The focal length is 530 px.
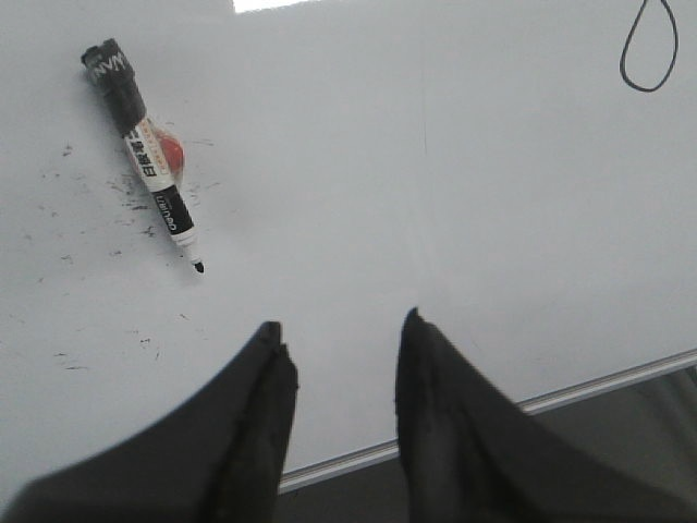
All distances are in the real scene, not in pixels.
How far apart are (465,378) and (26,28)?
0.994ft

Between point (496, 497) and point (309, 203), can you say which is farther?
point (309, 203)

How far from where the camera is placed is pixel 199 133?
0.33 metres

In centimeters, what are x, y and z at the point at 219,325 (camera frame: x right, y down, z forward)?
(-9.0, 6.1, 37.1)

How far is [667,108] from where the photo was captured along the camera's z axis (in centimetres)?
39.7

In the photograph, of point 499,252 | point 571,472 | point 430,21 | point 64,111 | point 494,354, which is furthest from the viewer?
point 494,354

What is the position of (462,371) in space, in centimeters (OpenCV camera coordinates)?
(2.0, 2.4, 9.6)

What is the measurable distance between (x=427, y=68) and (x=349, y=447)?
0.30 meters

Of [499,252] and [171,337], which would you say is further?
[499,252]

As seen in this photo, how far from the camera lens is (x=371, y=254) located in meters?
0.38

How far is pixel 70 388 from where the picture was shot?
1.182 feet

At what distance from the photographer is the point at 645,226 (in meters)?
0.43

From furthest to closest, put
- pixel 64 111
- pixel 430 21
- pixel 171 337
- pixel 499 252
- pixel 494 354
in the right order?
1. pixel 494 354
2. pixel 499 252
3. pixel 171 337
4. pixel 430 21
5. pixel 64 111

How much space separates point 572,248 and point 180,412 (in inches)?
15.62

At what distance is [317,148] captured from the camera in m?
0.35

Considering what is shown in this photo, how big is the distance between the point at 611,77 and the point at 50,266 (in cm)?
39.4

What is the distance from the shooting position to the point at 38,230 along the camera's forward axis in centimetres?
32.1

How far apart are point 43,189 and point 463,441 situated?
311 millimetres

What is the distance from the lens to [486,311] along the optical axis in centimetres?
42.5

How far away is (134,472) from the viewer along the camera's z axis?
0.208 ft

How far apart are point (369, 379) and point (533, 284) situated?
0.492 feet

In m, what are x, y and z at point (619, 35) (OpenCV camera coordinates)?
(0.186, -0.139, 0.371)

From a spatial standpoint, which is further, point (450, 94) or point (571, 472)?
point (450, 94)
